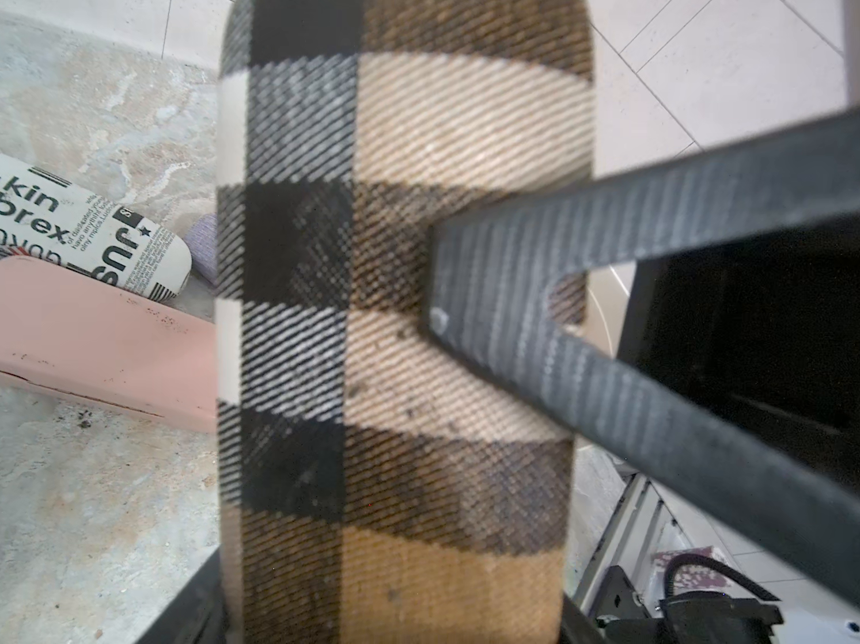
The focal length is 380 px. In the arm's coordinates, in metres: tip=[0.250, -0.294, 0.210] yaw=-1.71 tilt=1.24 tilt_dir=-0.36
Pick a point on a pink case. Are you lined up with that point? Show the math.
Pink case: pixel (89, 347)
Spot straight below the gripper: (376, 533)
Gap right in the picture ≈ -0.101 m
Gap up in the picture ≈ 0.118 m
Picture right, in the arm's axes = (cos(yaw), sin(yaw)) = (cos(-1.71), sin(-1.71)) = (-0.139, -0.990)
Picture up, in the arm's axes = (-sin(yaw), cos(yaw)) = (0.990, -0.139)
Move = gap right × picture right + gap up × picture up = -0.101 × (-0.139, -0.990) + 0.118 × (0.990, -0.139) = (0.131, 0.084) m
New position = tip + move = (0.250, -0.294) + (0.131, 0.084) = (0.381, -0.210) m
Length of the move = √(0.131² + 0.084²) = 0.156 m
Lined up (within 0.02 m)? 0.156 ≥ 0.02, so no
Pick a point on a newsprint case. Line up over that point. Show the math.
Newsprint case: pixel (48, 221)
Spot straight below the gripper: (376, 533)
Gap right in the picture ≈ -0.156 m
Gap up in the picture ≈ 0.189 m
Picture right, in the arm's axes = (cos(yaw), sin(yaw)) = (cos(-1.71), sin(-1.71)) = (-0.139, -0.990)
Picture up, in the arm's axes = (-sin(yaw), cos(yaw)) = (0.990, -0.139)
Move = gap right × picture right + gap up × picture up = -0.156 × (-0.139, -0.990) + 0.189 × (0.990, -0.139) = (0.209, 0.128) m
New position = tip + move = (0.250, -0.294) + (0.209, 0.128) = (0.459, -0.166) m
Length of the move = √(0.209² + 0.128²) = 0.245 m
Already lined up (within 0.02 m)? 0.245 ≥ 0.02, so no
